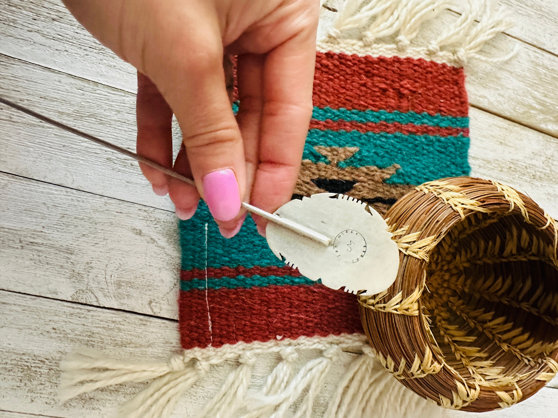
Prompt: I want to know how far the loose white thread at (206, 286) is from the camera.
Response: I'd say 235 mm.

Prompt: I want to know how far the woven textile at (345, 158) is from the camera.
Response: I'd say 246 mm.

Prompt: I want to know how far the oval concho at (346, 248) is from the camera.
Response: I'd say 183 mm.

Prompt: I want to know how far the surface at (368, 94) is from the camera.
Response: I'd say 250 mm.

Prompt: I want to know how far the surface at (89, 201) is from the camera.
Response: I'd say 235 mm.

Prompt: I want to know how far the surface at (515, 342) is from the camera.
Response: I'd say 229 mm.

